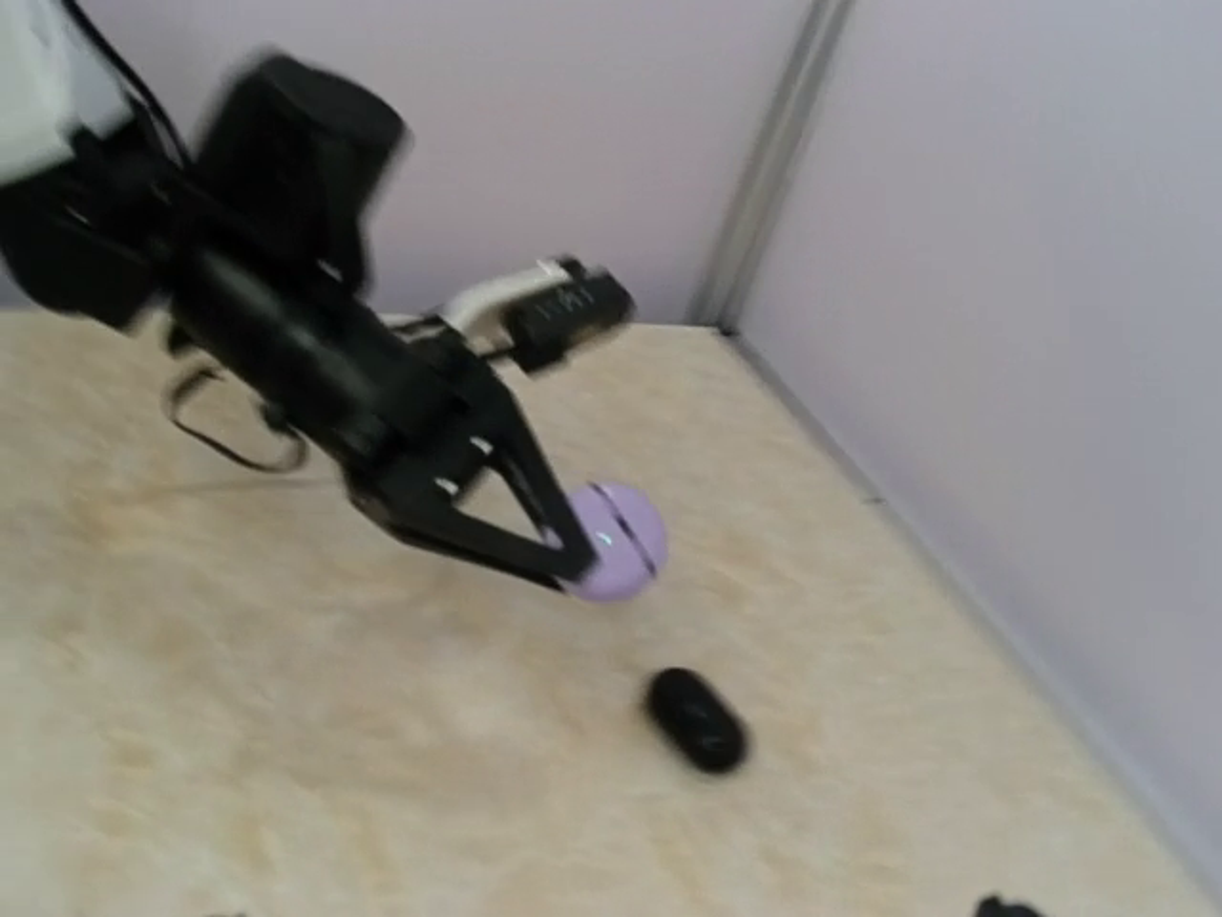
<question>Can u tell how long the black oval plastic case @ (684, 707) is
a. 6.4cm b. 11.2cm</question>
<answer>a.</answer>
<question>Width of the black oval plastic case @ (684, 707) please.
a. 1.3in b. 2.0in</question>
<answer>a.</answer>
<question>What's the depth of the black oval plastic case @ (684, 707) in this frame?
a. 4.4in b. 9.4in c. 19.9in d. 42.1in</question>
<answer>c.</answer>
